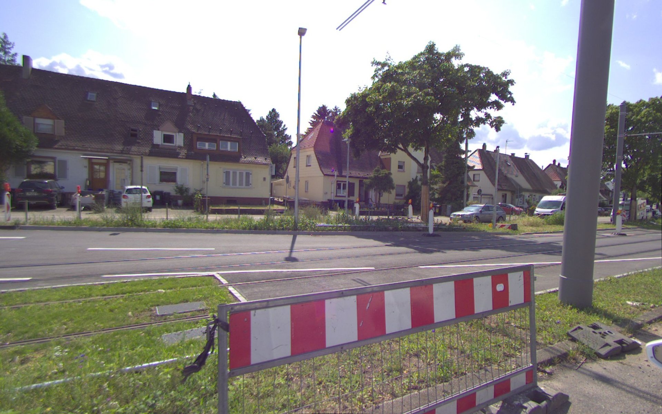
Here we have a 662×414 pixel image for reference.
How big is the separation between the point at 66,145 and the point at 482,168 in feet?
157

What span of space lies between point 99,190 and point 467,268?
69.8 ft

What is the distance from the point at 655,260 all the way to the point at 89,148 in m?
30.2

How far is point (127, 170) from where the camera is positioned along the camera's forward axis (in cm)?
2484

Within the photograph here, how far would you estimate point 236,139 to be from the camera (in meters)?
28.9

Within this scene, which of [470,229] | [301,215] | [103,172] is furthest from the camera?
[103,172]

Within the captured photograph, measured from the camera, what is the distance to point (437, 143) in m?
23.4

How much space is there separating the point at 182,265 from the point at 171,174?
85.6 feet

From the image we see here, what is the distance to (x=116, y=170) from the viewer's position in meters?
24.7

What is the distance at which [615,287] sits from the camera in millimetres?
6256

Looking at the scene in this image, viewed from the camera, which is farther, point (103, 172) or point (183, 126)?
point (183, 126)

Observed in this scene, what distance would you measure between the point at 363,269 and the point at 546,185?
64.1m

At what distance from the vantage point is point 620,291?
605 centimetres

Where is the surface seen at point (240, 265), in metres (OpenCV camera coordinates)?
(-2.06, 1.20, 7.57)

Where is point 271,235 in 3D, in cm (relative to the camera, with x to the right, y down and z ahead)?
(-242, 96, 1333)

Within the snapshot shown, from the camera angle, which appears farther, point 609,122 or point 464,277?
point 609,122

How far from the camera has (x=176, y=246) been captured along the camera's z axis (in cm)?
951

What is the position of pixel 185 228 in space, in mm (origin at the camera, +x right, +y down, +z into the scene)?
(-5936, 725, 13623)

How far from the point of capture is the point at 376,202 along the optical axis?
33356mm

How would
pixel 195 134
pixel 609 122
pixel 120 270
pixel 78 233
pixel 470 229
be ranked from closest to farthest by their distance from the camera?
pixel 120 270, pixel 78 233, pixel 470 229, pixel 195 134, pixel 609 122

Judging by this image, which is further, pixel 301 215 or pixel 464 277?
pixel 301 215

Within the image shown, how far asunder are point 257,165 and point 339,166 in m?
8.62

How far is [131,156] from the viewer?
2481cm
